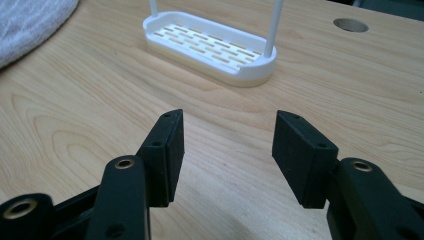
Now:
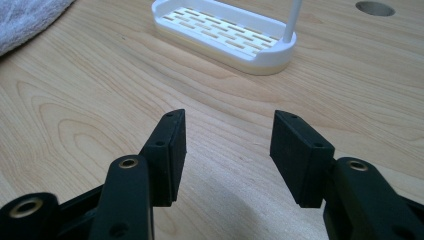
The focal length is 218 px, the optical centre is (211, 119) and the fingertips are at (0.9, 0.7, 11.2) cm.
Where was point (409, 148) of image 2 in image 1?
[378, 153]
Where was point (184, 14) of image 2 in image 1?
[173, 30]
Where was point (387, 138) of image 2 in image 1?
[358, 144]
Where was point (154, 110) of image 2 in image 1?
[144, 121]
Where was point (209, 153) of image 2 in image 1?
[195, 160]
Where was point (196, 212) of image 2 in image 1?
[182, 215]
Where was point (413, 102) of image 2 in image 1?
[382, 111]
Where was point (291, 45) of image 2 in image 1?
[272, 59]
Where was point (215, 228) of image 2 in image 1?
[200, 229]
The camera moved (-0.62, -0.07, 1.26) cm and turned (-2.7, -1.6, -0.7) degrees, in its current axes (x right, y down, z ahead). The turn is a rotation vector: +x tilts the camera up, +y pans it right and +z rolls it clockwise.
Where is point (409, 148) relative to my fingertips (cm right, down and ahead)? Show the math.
In image 1: (378, 153)
Lens distortion: small
Corrected for the turn = (378, 153) rotated by (2.7, 1.6, 0.7) degrees = (386, 145)
Disparity in x = 386 - 409 = -23 px
Pixels from centre = 386 - 211 = 175 px
Depth = (focal length * move right - pixels from centre * move ahead) / disparity = (218 * (-0.62) - 175 * 1.26) / (-23) = (-135.16 - 220.5) / (-23) = -355.66 / (-23) = 15.5 cm
Right of the camera = (x - centre x) * depth / focal length = (409 - 211) * 15.5 / 218 = 14.1 cm
Down from the camera = (y - centre y) * depth / focal length = (148 - 119) * 15.5 / 218 = 2.1 cm
Offset = (right, down, depth) - fingertips = (14.1, 2.1, 15.5) - (0.9, 0.7, 11.2) = (13.2, 1.4, 4.3) cm
Would the fingertips close on that exact spot? no
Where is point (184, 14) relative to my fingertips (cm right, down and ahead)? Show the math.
In image 1: (173, 30)
Lens distortion: small
Corrected for the turn = (173, 30) rotated by (2.7, 1.6, 0.7) degrees = (180, 18)
Disparity in x = 180 - 184 = -4 px, too small to triangulate
Depth ≈ 25.8 cm
Right of the camera = (x - centre x) * depth / focal length = (184 - 211) * 25.8 / 218 = -3.2 cm
Down from the camera = (y - centre y) * depth / focal length = (14 - 119) * 25.8 / 218 = -12.4 cm
Offset = (right, down, depth) - fingertips = (-3.2, -12.4, 25.8) - (0.9, 0.7, 11.2) = (-4.1, -13.1, 14.6) cm
Would the fingertips close on that exact spot? no
